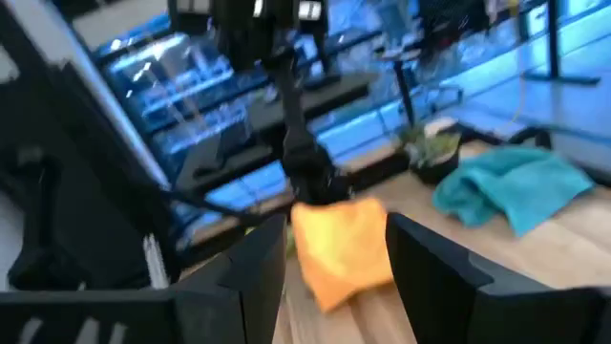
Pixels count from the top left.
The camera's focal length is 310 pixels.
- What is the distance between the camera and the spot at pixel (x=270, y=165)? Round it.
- 101cm.
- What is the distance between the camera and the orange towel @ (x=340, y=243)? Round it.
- 48cm.
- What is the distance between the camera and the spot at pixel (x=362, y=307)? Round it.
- 42cm.
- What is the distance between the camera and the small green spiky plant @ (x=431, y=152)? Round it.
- 56cm.
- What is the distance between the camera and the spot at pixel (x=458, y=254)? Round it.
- 7cm.
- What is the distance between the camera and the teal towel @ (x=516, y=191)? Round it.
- 46cm.
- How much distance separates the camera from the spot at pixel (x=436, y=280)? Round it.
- 7cm.
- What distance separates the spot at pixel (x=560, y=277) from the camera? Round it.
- 36cm.
